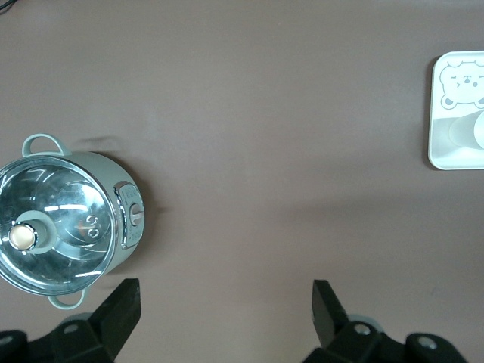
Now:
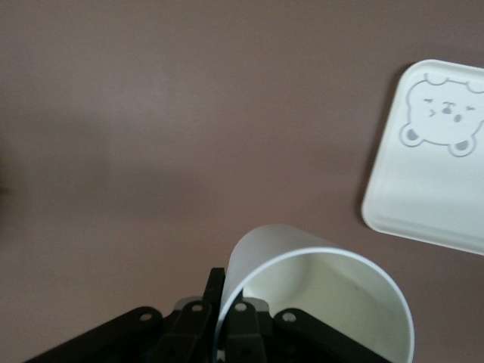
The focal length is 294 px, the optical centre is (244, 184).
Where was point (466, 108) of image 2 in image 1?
[479, 77]
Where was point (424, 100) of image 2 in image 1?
[451, 78]
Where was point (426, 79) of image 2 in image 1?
[449, 64]
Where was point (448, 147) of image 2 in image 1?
[474, 104]
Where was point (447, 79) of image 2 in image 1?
[462, 62]
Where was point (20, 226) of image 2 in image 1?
[182, 232]
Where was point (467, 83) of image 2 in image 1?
[475, 61]
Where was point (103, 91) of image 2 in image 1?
[236, 118]
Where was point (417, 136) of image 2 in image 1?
[452, 101]
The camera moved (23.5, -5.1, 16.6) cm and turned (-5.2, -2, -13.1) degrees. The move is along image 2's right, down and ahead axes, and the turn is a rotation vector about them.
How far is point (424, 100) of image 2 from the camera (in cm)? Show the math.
Same point in image 1: (451, 78)
Lens distortion: small
Without the rotation = (451, 78) rotated by (5.2, 2, 13.1) degrees = (497, 98)
Disparity in x = 497 − 424 = 73 px
Pixels from centre = 497 − 244 = 253 px
Depth = (focal length × move right − pixels from centre × move ahead) / disparity = (294 × 23.5 − 253 × 16.6) / 73 = (6909 − 4199.8) / 73 = 2709.2 / 73 = 37.1 cm
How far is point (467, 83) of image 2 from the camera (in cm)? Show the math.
Same point in image 1: (475, 61)
Lens distortion: small
Without the rotation = (475, 61) rotated by (5.2, 2, 13.1) degrees = (528, 86)
Disparity in x = 528 − 467 = 61 px
Pixels from centre = 528 − 244 = 284 px
Depth = (focal length × move right − pixels from centre × move ahead) / disparity = (294 × 23.5 − 284 × 16.6) / 61 = (6909 − 4714.4) / 61 = 2194.6 / 61 = 36.0 cm
